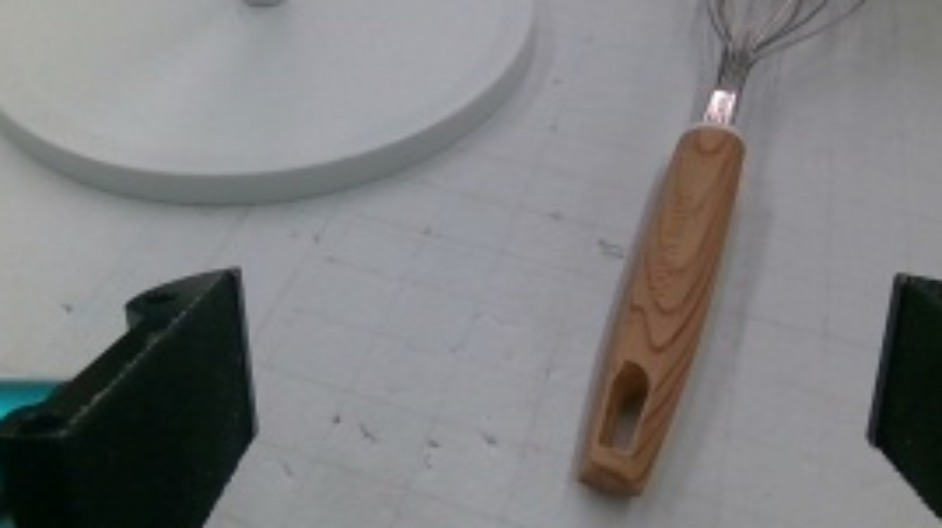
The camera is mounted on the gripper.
**Question:** Pushing the wooden handle rightward: does that bring it nearer the image centre? Format: JSON
**Answer:** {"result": "no"}

**Question:** Suppose you trimmed away the right half of the picture. Would most of the wooden handle remain? Format: JSON
**Answer:** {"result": "no"}

